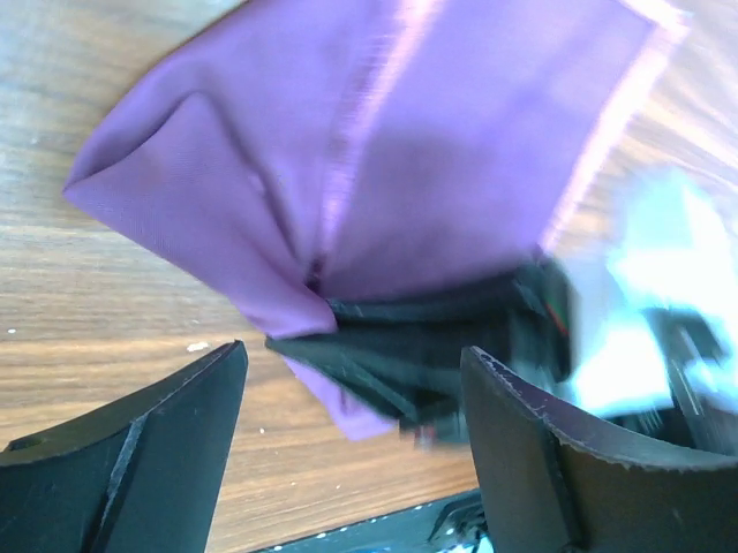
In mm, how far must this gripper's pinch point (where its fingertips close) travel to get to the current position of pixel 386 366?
59

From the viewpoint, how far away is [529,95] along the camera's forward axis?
22.6 cm

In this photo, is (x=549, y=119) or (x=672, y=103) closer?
(x=549, y=119)

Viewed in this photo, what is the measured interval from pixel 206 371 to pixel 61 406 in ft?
0.475

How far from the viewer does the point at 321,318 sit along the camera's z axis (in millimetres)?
206

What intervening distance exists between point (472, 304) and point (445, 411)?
0.171 feet

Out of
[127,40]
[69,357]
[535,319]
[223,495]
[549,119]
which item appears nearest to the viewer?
[127,40]

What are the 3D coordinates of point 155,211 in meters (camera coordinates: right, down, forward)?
(-0.077, -0.024, 0.155)

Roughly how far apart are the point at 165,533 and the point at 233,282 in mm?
102

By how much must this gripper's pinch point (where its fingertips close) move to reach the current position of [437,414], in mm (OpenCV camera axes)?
(36, 37, 56)

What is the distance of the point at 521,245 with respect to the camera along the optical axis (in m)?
0.293

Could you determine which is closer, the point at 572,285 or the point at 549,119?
the point at 572,285

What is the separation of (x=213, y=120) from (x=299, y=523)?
0.339 metres

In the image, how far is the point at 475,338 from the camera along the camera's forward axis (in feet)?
0.587

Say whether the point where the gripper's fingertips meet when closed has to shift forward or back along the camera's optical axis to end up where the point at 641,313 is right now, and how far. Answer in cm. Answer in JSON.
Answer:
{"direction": "back", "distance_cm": 1.9}

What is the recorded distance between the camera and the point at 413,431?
222 millimetres

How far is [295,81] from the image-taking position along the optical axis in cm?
17.2

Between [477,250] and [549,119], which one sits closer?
[549,119]

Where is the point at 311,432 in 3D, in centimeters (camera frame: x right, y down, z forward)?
(-4.5, 10.5, 30.9)

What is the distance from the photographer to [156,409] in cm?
8.9

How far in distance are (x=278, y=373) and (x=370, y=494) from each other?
0.677 ft

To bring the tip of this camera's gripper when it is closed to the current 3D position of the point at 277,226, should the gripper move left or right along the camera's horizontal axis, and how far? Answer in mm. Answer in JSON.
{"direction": "left", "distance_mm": 36}

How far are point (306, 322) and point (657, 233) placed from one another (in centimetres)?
13.9

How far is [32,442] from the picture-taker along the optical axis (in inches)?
2.72

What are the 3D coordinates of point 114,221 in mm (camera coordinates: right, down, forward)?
(-89, -20, 152)

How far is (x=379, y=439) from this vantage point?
1.165 ft

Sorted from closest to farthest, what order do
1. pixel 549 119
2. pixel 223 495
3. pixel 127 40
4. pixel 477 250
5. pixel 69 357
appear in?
pixel 127 40 < pixel 69 357 < pixel 549 119 < pixel 477 250 < pixel 223 495
